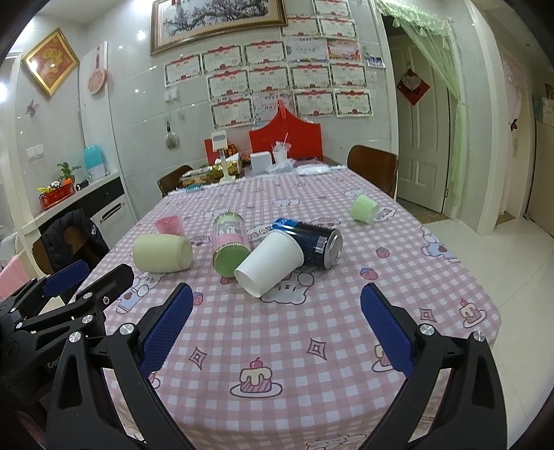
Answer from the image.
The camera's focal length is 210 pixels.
What distance separates the spot at pixel x=428, y=131 from the camera? No need to be exact.
1.65 m.
Estimate depth: the spot at pixel x=256, y=275. No need to be exact.
0.28 m.
From the camera, how far is the spot at pixel x=405, y=82? No need to be exact.
1.60 m.
Verify: the spot at pixel x=170, y=180 has smaller depth from the camera than the spot at pixel x=179, y=113. Answer yes or no.
Yes.
the spot at pixel x=322, y=125 or the spot at pixel x=138, y=272 nearer to camera
The spot at pixel x=138, y=272.
